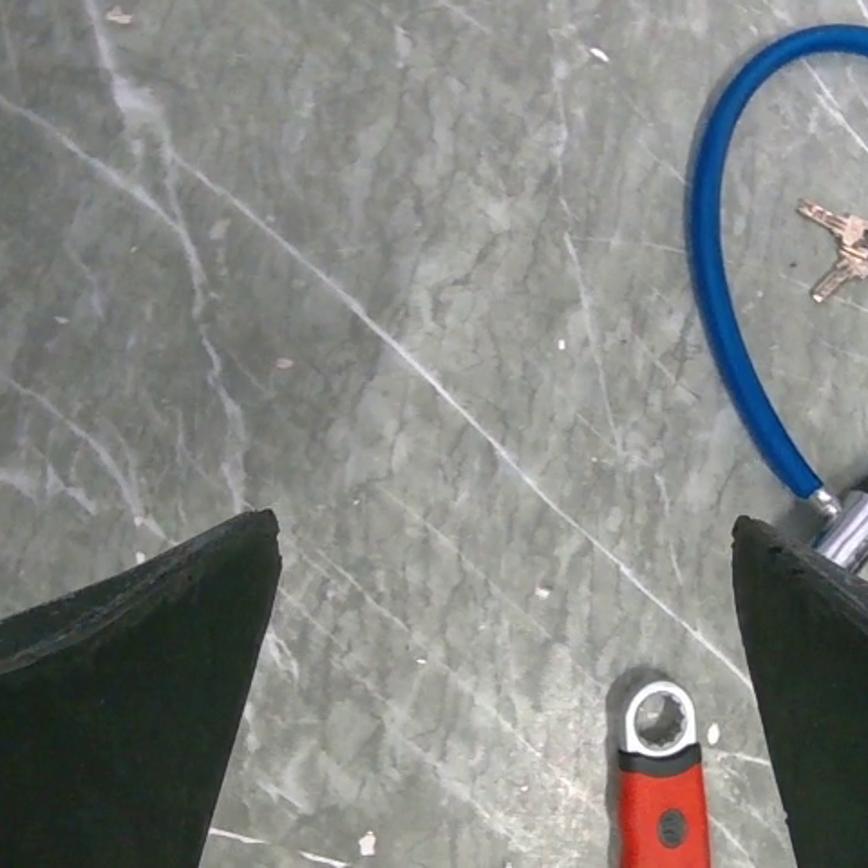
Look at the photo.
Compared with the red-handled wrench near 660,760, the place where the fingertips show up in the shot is higher.
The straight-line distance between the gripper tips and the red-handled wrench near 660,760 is 19.2 cm.
